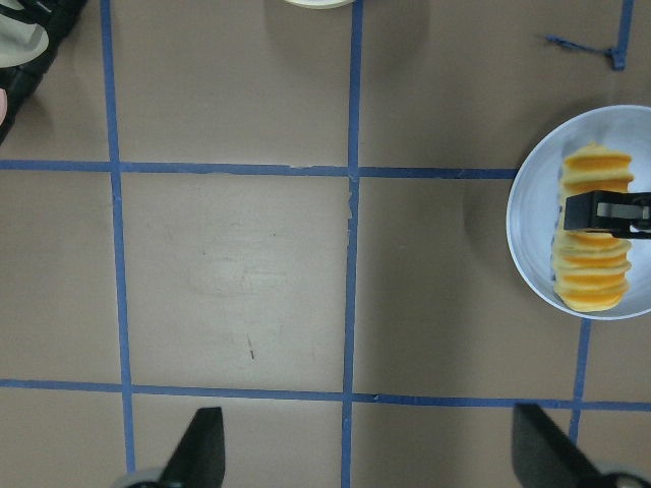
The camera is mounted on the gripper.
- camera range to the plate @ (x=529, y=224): 462 millimetres
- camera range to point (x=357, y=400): 513 millimetres
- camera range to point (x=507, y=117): 454 millimetres
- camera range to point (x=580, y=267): 431 millimetres
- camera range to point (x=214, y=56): 458 millimetres
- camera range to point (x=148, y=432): 535 millimetres
